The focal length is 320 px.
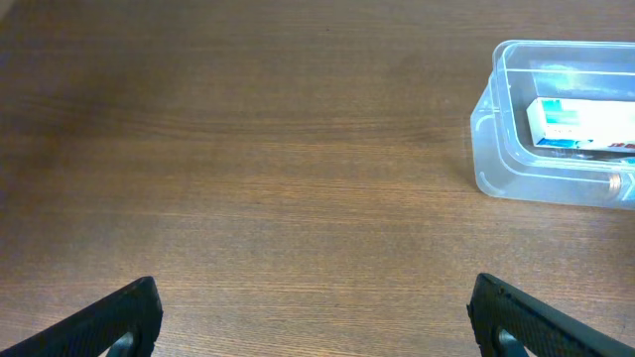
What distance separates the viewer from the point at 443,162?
363 millimetres

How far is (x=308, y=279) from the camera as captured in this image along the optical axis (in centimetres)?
31.8

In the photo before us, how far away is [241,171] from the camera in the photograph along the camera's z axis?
37.2 centimetres

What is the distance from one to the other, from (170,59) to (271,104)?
17.3cm

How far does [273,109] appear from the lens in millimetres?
406

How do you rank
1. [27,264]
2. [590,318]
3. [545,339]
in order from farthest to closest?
[27,264]
[590,318]
[545,339]

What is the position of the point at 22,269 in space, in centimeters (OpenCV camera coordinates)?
(-31.3, 9.5, 33.7)

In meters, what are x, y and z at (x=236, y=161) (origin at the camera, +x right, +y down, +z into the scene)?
(-0.096, -0.021, 0.377)

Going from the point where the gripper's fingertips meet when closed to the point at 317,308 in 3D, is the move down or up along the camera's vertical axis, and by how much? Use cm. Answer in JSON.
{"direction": "down", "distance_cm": 9.0}

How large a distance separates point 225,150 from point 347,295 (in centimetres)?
21.5

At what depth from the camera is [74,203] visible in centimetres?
36.6

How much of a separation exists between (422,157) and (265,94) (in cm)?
21.1

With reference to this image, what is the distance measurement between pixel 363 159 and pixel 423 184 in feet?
0.23

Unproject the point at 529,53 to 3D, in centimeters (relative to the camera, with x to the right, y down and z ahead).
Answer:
(21.1, -12.6, 31.9)

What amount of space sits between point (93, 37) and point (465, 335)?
62.2 centimetres

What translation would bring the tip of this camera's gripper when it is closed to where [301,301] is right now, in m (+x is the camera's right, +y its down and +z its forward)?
(-0.016, 0.084, 0.214)

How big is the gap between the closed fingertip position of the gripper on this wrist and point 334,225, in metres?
0.24

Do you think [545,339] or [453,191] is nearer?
[545,339]

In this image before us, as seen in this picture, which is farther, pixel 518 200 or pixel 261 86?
pixel 261 86

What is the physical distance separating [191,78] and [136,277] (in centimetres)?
26.0

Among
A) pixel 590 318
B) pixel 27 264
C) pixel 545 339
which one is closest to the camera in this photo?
pixel 545 339

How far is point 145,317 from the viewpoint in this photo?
0.09 meters

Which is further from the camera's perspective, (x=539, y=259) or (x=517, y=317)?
(x=539, y=259)

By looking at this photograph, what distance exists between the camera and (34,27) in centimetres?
49.6

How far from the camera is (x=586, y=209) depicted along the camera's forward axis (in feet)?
1.09

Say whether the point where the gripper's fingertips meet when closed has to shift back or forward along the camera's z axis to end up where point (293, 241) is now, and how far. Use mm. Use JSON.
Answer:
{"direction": "forward", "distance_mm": 239}

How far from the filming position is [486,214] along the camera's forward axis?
0.34 m
